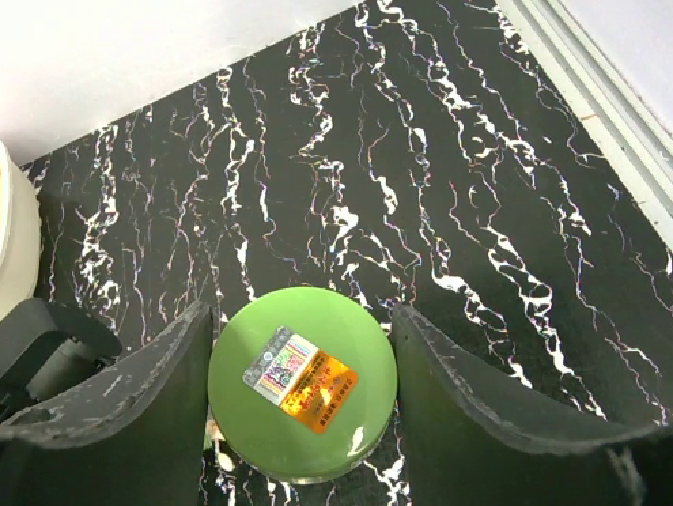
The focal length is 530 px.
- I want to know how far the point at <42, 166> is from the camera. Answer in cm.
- The depth is 83.5 cm.
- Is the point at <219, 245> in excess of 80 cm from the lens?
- no
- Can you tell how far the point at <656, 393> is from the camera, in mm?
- Approximately 407 mm.
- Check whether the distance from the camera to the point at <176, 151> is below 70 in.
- yes
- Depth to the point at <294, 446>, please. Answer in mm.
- The point at <294, 446> sits about 126 mm away.
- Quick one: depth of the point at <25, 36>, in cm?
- It's roughly 68.5 cm from the lens.
